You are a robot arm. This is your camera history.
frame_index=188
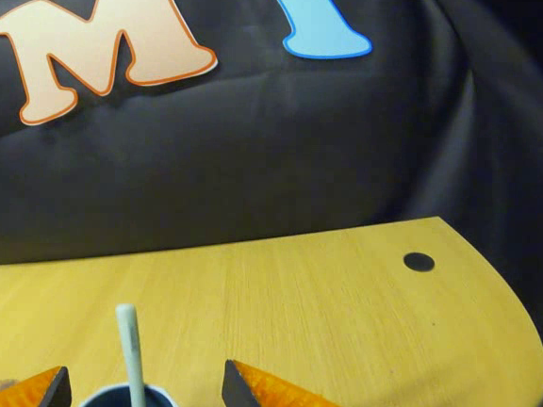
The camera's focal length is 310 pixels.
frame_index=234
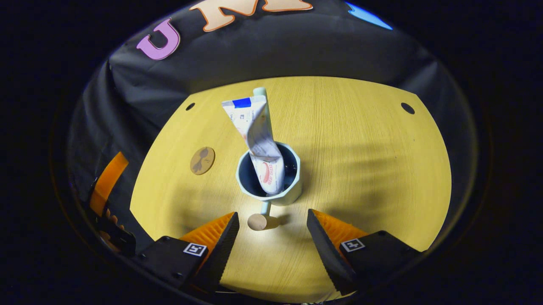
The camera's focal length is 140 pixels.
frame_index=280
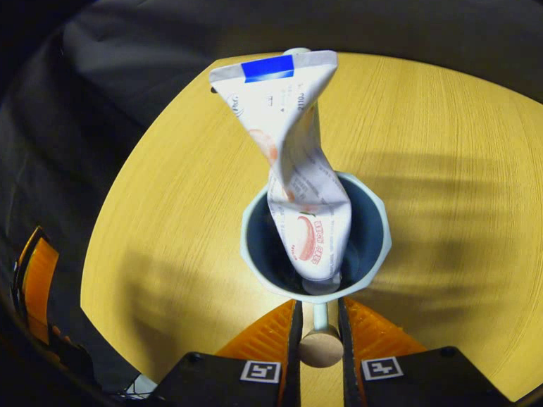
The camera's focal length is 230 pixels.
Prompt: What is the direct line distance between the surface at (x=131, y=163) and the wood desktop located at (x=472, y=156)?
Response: About 642 millimeters.

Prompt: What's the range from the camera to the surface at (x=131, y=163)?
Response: About 444 millimeters.

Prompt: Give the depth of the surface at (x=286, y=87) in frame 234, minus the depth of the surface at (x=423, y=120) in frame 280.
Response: 150 millimeters.

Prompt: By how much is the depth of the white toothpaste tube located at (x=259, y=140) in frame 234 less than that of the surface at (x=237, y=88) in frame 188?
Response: 335 millimeters.

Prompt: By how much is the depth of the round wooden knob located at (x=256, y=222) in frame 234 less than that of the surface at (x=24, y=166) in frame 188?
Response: 300 millimeters.

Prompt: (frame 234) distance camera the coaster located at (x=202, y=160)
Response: About 331 millimeters.

